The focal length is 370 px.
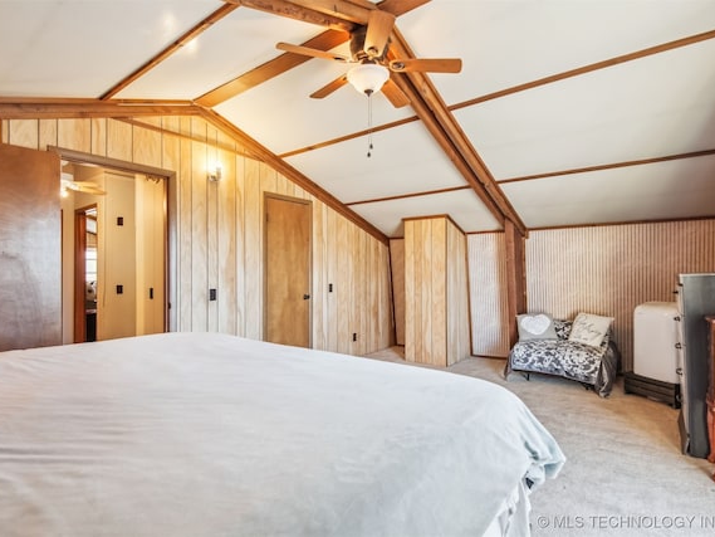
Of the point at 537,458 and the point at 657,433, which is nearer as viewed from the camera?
the point at 537,458

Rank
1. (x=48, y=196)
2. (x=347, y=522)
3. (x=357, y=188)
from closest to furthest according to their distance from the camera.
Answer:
(x=347, y=522) → (x=48, y=196) → (x=357, y=188)

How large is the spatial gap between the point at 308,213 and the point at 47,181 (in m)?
2.67

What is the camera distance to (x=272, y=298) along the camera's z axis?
4294 mm

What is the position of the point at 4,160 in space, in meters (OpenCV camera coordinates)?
(-2.28, -0.70, 2.43)

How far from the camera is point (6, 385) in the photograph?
1.36m

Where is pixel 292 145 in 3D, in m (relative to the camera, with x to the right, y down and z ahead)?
(-0.71, -1.35, 4.07)

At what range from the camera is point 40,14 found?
1.76 meters

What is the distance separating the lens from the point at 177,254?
348 centimetres

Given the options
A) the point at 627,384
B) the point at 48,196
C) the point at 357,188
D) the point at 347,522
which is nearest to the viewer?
the point at 347,522

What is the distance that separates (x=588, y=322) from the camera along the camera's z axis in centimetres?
433

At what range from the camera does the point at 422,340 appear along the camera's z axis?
16.4ft

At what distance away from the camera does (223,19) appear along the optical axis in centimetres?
223

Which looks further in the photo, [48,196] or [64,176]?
[64,176]

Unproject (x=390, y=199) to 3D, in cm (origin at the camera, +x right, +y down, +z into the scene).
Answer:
(43, -91, 484)

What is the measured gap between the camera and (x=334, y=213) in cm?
517

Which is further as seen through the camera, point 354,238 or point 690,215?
point 354,238

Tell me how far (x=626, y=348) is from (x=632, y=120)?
2.90 metres

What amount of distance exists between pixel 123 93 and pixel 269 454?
323 cm

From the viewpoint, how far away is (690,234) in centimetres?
408

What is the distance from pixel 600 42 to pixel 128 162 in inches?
144

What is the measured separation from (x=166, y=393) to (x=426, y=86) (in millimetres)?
2733

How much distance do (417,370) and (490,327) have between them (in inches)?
164
